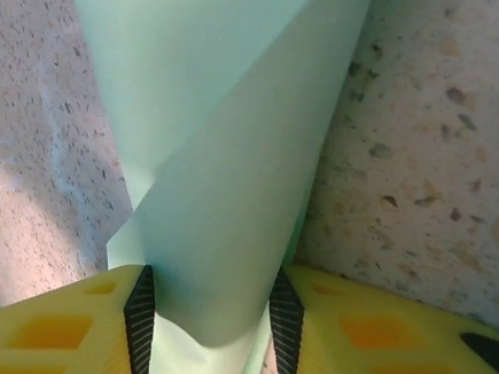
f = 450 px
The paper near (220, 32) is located 5.2 cm from the end effector's fingertips.
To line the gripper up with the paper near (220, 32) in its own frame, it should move 0.1 cm right and 4.9 cm up.
